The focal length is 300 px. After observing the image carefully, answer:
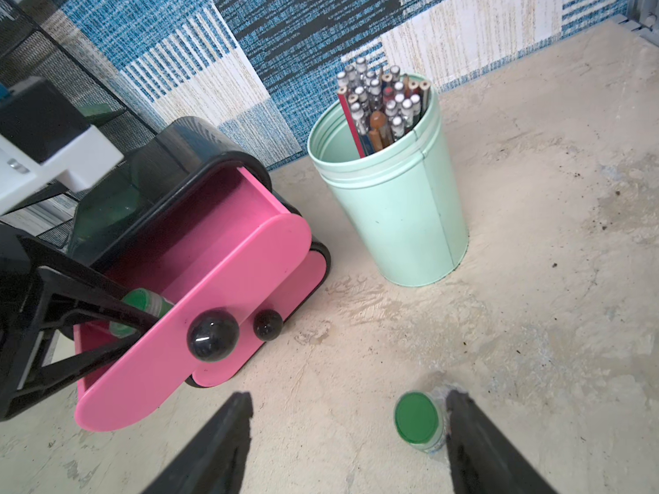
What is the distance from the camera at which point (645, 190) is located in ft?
0.807

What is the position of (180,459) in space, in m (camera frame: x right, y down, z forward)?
(-0.033, 0.045, 0.070)

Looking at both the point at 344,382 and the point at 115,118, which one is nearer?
the point at 344,382

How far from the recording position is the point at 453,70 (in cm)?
48.9

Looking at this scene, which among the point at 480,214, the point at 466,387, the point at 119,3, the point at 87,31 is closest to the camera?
the point at 466,387

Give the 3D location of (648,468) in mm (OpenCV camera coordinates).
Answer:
(188, 122, 165)

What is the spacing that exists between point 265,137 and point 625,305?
584 mm

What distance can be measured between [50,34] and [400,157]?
641 millimetres

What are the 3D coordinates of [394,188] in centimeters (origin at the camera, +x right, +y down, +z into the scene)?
(4.8, -4.0, 21.3)

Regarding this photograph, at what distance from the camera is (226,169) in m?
0.283

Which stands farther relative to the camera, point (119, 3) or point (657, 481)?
point (119, 3)

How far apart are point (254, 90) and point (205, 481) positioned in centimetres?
57.9

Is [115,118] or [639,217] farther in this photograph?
[115,118]

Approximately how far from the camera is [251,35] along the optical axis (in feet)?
1.592

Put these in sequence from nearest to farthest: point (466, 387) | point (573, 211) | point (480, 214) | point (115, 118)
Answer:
point (466, 387), point (573, 211), point (480, 214), point (115, 118)

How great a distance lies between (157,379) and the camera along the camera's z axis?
0.207 m

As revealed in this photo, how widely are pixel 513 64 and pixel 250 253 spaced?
1.609 ft

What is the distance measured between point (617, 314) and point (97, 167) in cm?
36.0

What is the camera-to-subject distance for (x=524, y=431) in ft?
0.661

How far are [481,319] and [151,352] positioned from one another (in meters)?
0.253

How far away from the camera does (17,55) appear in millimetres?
526

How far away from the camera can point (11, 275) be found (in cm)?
15.0

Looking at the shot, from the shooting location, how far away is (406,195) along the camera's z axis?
0.718 feet
